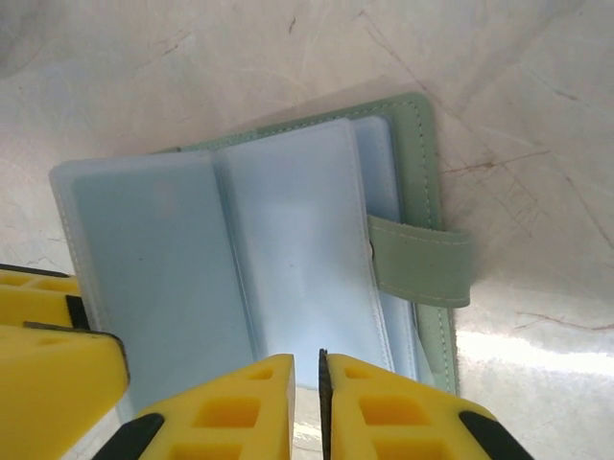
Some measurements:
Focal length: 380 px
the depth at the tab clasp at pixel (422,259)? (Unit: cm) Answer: 10.5 centimetres.
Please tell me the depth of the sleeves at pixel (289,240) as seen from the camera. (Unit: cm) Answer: 12.9 centimetres.
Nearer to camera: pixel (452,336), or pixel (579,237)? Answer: Pixel (579,237).
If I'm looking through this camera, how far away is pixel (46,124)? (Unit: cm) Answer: 20.5 centimetres.
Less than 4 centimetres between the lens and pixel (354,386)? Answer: No.
